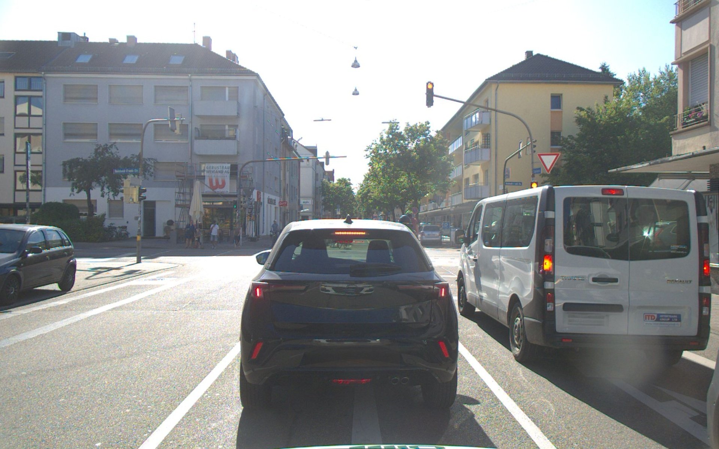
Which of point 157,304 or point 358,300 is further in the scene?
point 157,304

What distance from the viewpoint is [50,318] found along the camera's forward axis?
9842mm

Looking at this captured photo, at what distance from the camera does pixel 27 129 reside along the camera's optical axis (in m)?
46.7

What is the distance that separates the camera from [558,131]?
47486 millimetres

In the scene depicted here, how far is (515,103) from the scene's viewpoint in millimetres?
47175

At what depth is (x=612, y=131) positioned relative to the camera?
4008cm

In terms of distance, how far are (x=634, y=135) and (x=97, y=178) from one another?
34.5m

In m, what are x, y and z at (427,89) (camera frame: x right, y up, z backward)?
(2.29, 4.58, -22.16)

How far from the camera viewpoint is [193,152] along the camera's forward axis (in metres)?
46.7

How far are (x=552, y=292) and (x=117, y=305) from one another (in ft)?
27.5

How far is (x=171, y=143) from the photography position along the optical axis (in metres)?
46.8

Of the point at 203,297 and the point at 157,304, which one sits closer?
the point at 157,304

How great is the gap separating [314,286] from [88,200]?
41918 mm

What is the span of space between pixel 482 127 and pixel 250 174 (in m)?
19.0

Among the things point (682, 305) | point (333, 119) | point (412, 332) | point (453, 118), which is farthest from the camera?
point (453, 118)

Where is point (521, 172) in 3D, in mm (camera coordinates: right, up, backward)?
(12166, 3591, -47199)

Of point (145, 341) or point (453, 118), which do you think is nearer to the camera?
point (145, 341)

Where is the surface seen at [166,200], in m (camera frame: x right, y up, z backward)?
(-15.35, 1.49, -46.64)

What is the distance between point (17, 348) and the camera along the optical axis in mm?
7555

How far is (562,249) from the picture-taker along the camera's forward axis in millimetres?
6256

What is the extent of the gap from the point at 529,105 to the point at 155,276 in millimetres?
36536

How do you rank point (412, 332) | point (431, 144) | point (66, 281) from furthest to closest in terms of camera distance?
point (431, 144) > point (66, 281) > point (412, 332)

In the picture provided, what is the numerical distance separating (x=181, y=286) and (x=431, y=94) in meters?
11.8
